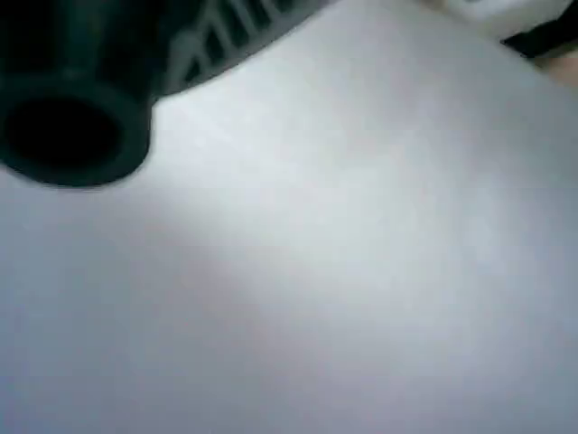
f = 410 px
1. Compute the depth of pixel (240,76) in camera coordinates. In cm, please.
13.6 centimetres.
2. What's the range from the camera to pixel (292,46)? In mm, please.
131 millimetres.
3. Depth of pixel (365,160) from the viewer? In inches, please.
5.8 inches.
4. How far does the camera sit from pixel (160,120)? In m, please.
0.145 metres.
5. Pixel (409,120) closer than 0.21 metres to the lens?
Yes.
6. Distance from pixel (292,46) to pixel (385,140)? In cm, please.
4.5 centimetres.
